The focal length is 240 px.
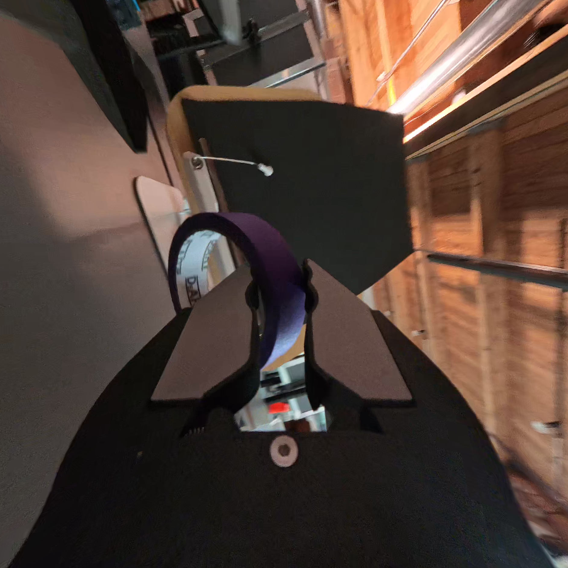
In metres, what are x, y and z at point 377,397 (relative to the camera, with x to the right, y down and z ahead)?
(0.024, 0.030, 0.064)

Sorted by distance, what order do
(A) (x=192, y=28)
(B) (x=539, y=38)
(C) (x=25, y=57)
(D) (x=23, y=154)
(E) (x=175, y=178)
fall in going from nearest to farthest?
(D) (x=23, y=154) → (C) (x=25, y=57) → (E) (x=175, y=178) → (A) (x=192, y=28) → (B) (x=539, y=38)

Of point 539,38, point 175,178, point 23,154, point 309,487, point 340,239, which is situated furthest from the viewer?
point 539,38

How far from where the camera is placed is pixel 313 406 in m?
0.08

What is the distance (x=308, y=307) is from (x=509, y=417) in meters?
4.95

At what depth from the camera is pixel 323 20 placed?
14.709 feet

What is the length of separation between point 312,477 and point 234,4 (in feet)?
0.37

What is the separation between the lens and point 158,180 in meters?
0.36

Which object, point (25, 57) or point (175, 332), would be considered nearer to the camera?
point (175, 332)

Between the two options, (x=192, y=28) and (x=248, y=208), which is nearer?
(x=248, y=208)

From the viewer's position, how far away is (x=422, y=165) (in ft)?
12.46

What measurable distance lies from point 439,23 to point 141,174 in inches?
175.53

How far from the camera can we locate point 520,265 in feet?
7.50

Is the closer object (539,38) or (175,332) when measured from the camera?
(175,332)

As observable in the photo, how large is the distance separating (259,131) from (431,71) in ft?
9.72

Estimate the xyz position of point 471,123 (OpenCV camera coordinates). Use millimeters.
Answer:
(1772, -1520, 2326)

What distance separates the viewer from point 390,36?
3.44 m

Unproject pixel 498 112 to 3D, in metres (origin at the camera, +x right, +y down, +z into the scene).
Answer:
(1.946, -1.556, 2.226)

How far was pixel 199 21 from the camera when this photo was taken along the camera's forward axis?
0.62 m

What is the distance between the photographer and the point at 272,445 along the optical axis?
2.00 inches

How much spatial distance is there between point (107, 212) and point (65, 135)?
0.212 feet

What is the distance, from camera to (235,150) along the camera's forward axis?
0.27m

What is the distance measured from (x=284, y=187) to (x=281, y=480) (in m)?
0.31
